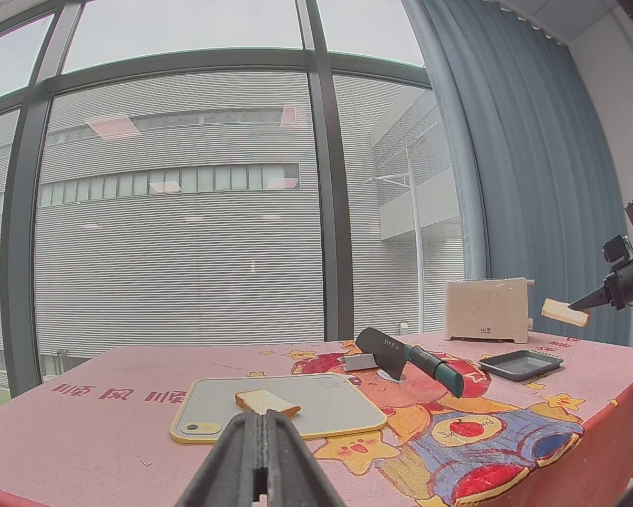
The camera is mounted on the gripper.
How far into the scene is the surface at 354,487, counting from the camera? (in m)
Roughly 0.186 m.
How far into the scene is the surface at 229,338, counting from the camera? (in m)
Roughly 1.097 m.
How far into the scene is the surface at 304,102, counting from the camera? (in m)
Roughly 1.290 m.
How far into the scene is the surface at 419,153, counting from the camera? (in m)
Roughly 1.365 m.
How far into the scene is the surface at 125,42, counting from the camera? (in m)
Roughly 1.087 m.
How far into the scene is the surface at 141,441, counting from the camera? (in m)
Roughly 0.213 m.
